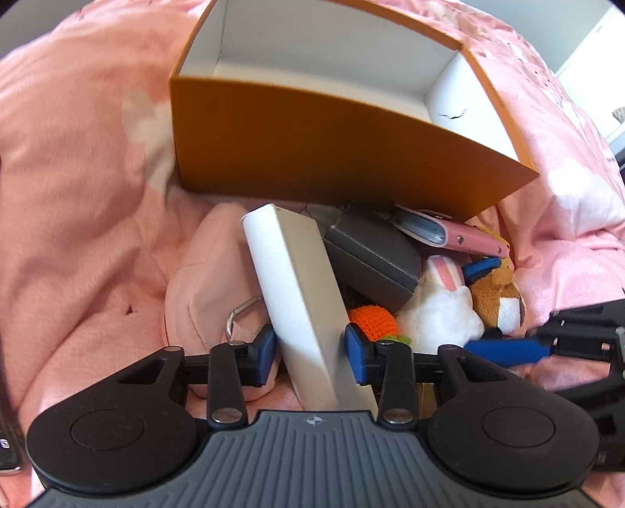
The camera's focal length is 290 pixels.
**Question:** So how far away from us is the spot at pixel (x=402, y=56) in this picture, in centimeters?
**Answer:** 29.1 centimeters

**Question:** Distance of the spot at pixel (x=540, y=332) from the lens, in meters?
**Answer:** 0.152 meters

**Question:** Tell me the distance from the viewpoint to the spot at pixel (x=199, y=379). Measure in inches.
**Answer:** 3.4 inches

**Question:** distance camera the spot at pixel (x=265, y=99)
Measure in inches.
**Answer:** 5.3 inches

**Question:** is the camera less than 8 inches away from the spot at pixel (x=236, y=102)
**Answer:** Yes

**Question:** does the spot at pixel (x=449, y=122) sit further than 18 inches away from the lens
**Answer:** No

